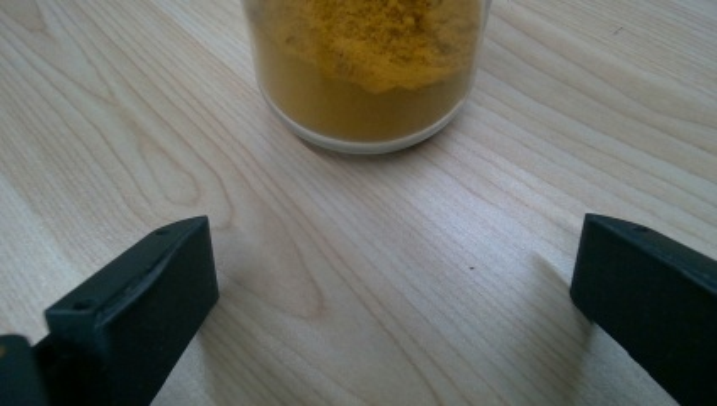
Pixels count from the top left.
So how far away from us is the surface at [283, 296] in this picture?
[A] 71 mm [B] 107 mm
[B] 107 mm
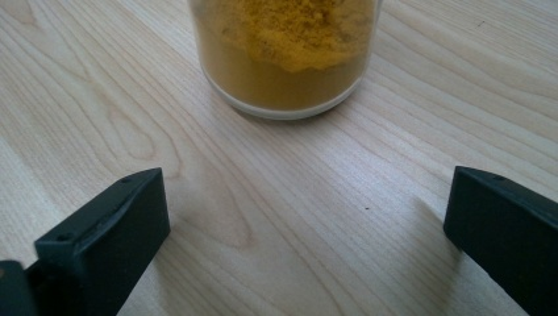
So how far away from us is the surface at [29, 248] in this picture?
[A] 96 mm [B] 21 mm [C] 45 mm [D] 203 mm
[A] 96 mm
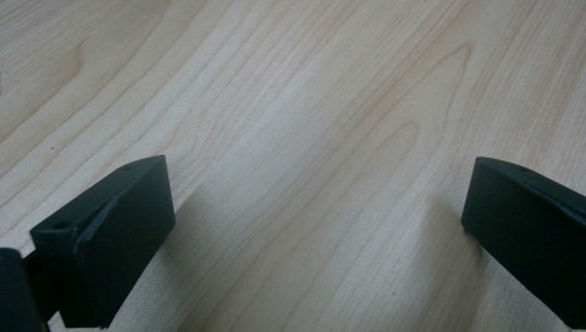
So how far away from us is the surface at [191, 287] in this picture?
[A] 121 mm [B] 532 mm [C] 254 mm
[A] 121 mm
